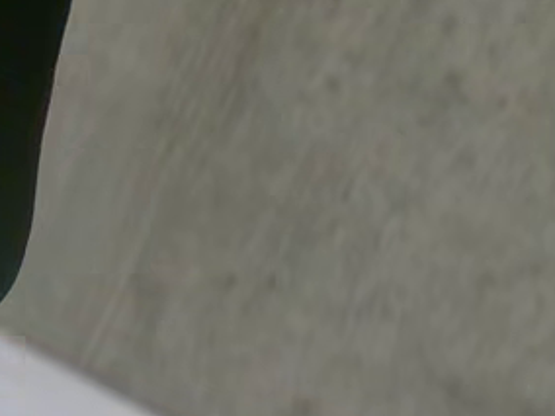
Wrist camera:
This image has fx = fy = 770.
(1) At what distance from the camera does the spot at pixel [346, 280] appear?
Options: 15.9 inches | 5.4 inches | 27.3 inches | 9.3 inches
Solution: 27.3 inches
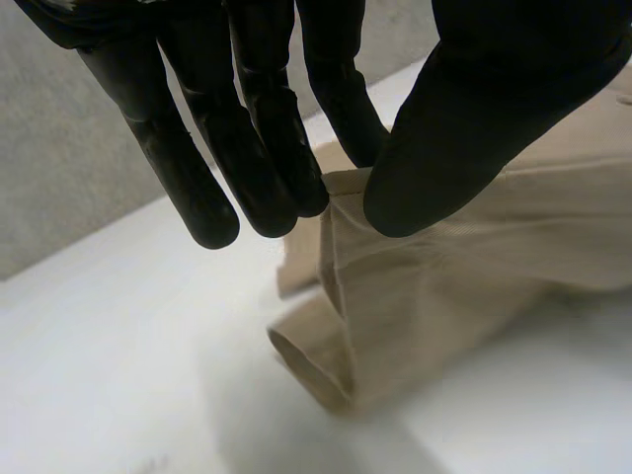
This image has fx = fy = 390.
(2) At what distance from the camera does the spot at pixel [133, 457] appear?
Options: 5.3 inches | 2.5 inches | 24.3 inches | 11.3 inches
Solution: 11.3 inches
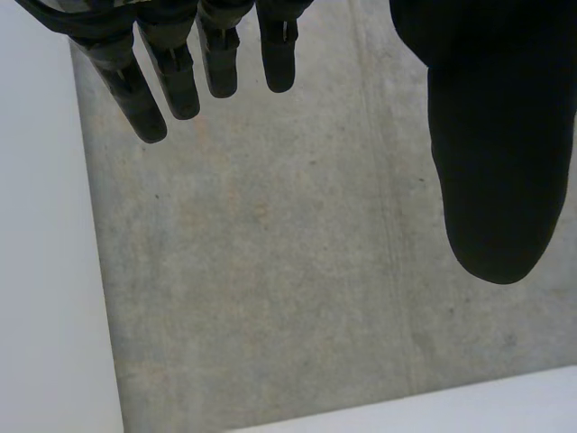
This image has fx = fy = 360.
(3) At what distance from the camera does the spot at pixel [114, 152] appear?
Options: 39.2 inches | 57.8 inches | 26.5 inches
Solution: 26.5 inches
